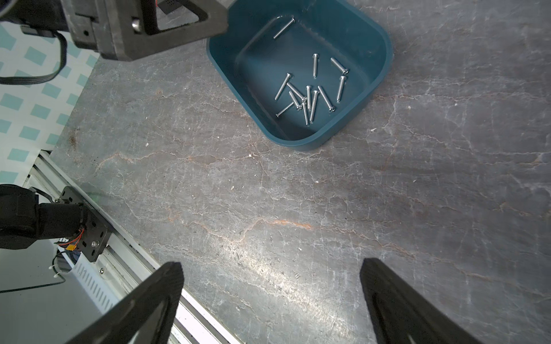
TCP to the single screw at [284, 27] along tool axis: 13 inches
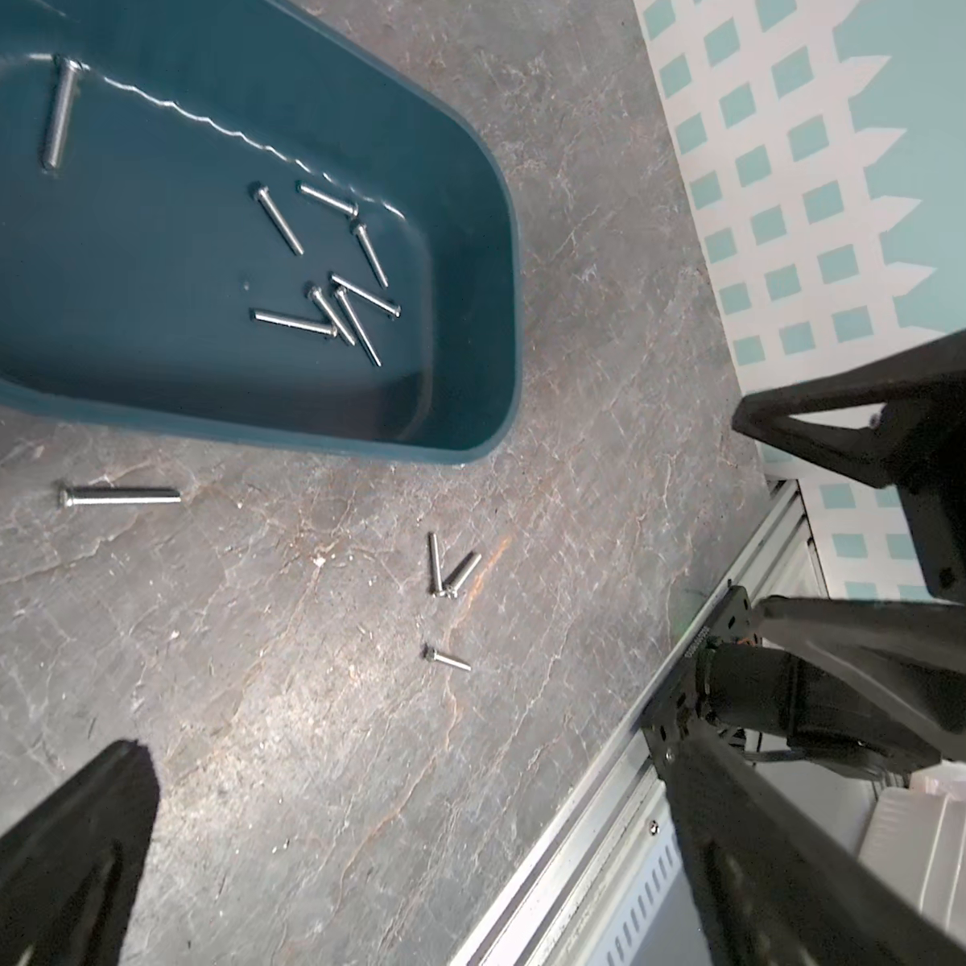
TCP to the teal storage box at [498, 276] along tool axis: 9 inches
